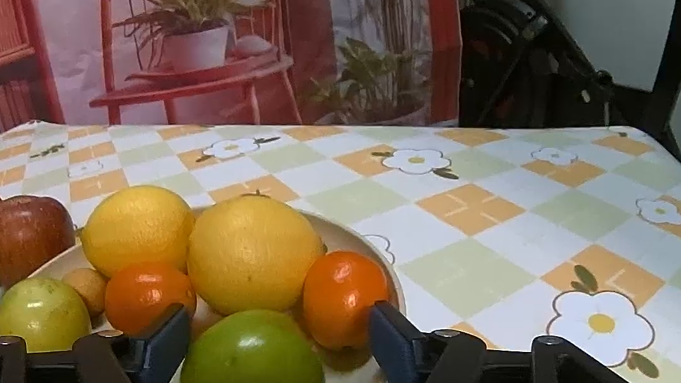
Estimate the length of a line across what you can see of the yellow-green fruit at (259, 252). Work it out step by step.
Real size ≈ 5.9 cm
Edge pixels: (188, 258), (323, 248)
Size in the image = √((323 − 188)² + (258 − 248)²) = 135 px
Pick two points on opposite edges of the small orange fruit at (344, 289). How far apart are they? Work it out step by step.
Real size ≈ 4.0 cm
Edge pixels: (321, 345), (360, 254)
Size in the image = √((360 − 321)² + (345 − 254)²) = 99 px
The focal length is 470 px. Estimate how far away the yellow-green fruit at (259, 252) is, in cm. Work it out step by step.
Depth = focal length × real size / size in the image = 470 × 5.9 / 135 = 20.5 cm
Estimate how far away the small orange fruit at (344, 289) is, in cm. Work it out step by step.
Depth = focal length × real size / size in the image = 470 × 4.0 / 99 = 19.0 cm
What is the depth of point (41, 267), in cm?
24.3
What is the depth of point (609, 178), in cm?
30.5
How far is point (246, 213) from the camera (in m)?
0.20
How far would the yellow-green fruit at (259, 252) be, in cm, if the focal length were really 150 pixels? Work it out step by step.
Depth = focal length × real size / size in the image = 150 × 5.9 / 135 = 6.6 cm
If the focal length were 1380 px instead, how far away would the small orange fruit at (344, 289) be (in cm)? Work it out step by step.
Depth = focal length × real size / size in the image = 1380 × 4.0 / 99 = 55.8 cm
